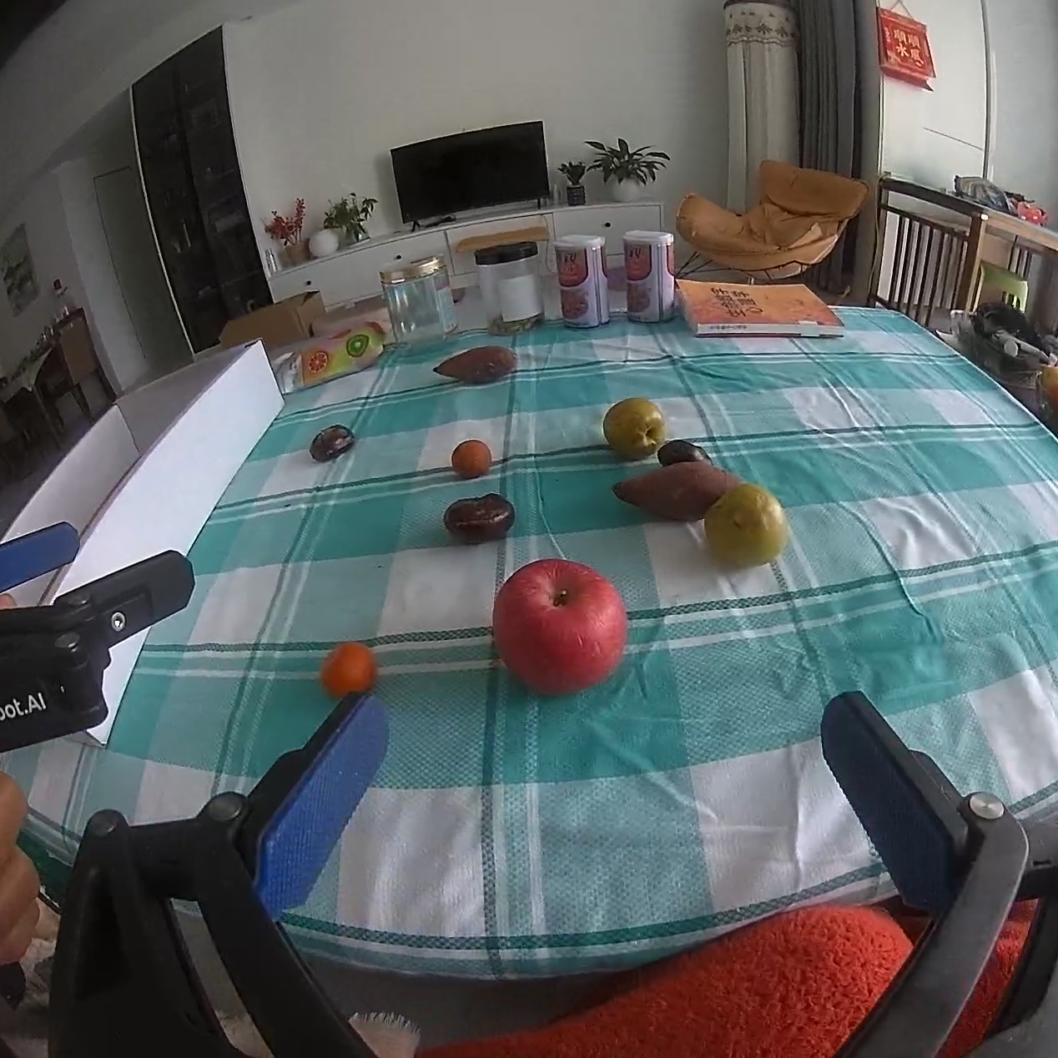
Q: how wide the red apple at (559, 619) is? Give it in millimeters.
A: I'd put it at 64 mm.
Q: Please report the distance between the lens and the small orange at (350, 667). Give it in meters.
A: 0.254 m.
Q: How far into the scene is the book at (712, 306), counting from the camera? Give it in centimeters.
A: Maybe 60.6 cm.
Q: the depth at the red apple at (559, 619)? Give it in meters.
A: I'd estimate 0.234 m.
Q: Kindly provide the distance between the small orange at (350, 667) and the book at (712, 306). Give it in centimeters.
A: ~58.9 cm
